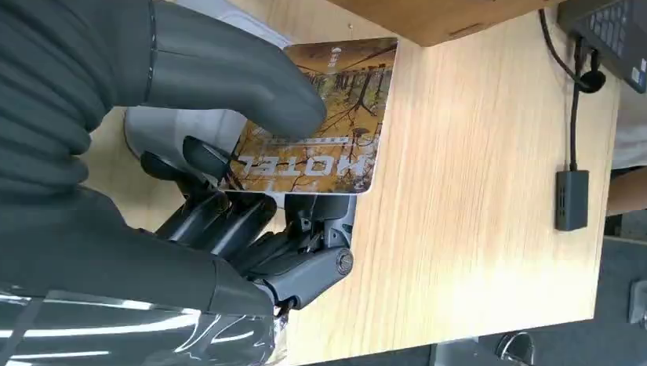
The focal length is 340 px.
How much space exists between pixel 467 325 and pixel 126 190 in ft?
1.035

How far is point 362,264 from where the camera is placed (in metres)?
0.246

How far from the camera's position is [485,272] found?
1.109ft

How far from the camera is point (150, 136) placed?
16.0 centimetres

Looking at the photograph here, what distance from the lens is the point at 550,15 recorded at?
1.290ft

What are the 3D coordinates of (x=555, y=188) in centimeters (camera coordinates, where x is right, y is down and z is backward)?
(28.9, 0.7, -42.0)

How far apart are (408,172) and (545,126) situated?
0.789 ft

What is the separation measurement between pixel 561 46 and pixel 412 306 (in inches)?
14.37

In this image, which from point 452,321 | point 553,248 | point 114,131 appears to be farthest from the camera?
point 553,248

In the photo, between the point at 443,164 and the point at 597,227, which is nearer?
the point at 443,164

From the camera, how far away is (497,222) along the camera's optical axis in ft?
1.142

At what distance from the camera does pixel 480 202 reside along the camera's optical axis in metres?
0.328

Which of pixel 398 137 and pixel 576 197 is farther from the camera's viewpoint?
pixel 576 197

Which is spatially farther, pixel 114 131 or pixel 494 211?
pixel 494 211

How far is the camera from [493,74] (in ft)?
1.090

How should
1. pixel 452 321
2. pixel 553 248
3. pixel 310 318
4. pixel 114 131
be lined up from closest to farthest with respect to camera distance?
pixel 114 131, pixel 310 318, pixel 452 321, pixel 553 248

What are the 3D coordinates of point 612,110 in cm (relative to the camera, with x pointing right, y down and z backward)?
(43.5, -10.9, -51.1)

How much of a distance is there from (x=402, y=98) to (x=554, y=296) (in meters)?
0.361

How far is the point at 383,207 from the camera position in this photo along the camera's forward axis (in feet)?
0.838

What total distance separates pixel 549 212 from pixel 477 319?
6.96 inches

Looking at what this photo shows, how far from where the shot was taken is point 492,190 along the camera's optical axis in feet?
1.113

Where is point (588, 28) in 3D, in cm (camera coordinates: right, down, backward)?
(31.9, -18.6, -40.9)

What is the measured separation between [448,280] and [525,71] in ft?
0.796
